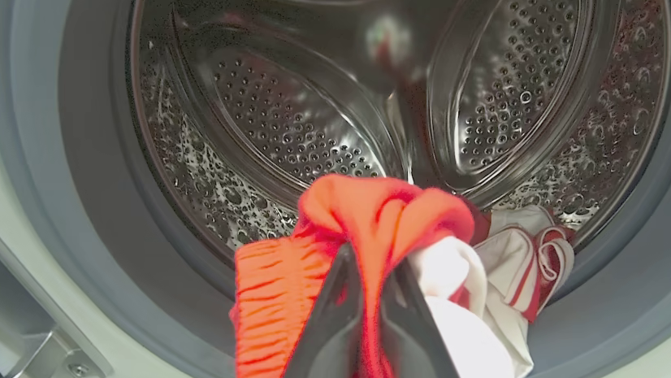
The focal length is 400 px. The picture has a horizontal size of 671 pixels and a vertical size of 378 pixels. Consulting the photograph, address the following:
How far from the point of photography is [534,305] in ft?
0.776

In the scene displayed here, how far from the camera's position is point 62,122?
0.577 ft

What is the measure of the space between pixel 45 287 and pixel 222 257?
3.76 inches

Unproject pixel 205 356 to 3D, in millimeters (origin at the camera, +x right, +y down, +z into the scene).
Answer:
(-74, 97, 229)

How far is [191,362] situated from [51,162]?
0.127m

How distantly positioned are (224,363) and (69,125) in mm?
147

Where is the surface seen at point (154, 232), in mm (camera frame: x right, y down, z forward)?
(-108, 27, 248)

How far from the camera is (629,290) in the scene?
0.198 m

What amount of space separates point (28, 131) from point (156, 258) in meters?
0.094

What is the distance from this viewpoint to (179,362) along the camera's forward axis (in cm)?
22.9

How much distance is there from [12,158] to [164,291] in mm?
95

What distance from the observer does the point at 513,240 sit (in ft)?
0.834

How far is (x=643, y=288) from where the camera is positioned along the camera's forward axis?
0.623 feet

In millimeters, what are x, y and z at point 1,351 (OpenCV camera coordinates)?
(-168, 82, 204)

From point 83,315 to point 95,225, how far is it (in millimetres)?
57

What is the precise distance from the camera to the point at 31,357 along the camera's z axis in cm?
20.6

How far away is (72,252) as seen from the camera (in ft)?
0.647

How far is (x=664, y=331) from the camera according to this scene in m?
0.183
